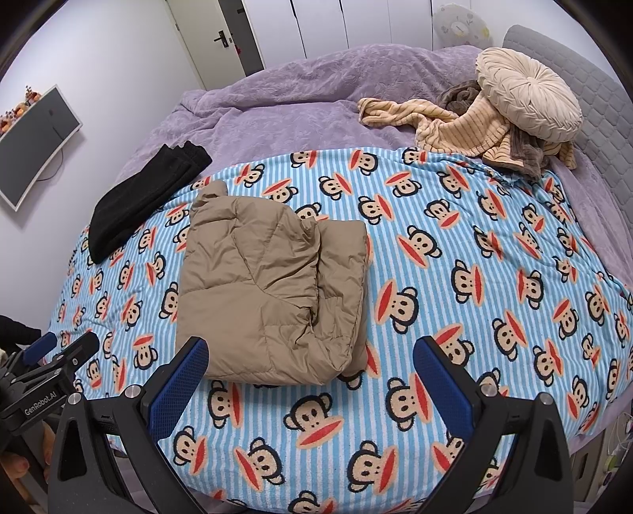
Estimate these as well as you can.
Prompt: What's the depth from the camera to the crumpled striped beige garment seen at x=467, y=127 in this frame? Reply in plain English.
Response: Approximately 46.8 centimetres.

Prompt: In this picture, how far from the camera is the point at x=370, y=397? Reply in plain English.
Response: The depth is 31.0 centimetres.

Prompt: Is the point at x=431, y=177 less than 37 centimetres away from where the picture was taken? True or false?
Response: false

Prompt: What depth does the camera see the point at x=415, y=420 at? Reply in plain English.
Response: Its depth is about 27.6 centimetres.

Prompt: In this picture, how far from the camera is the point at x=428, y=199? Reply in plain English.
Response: Close to 47.6 centimetres.

